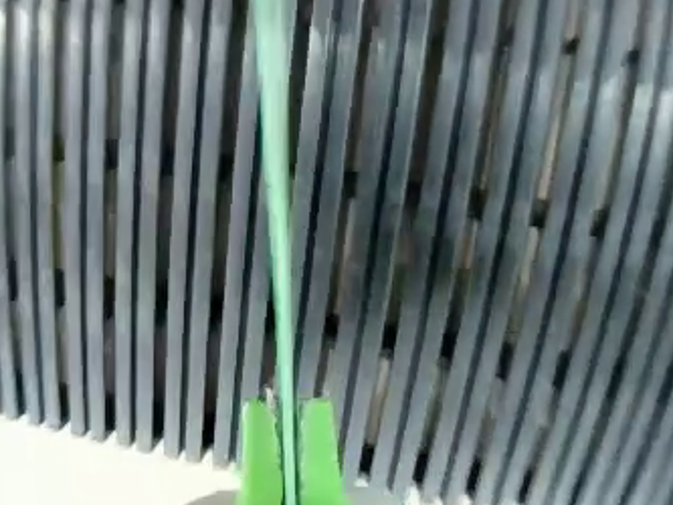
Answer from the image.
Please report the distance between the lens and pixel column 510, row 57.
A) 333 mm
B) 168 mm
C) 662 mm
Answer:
B
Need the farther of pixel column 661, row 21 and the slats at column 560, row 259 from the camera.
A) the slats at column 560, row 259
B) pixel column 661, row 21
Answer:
A
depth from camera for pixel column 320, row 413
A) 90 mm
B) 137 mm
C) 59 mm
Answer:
B
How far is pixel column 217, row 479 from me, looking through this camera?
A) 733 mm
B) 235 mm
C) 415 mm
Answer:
B
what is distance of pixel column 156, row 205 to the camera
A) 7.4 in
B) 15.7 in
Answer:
A
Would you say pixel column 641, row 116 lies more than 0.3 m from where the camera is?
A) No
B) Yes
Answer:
A
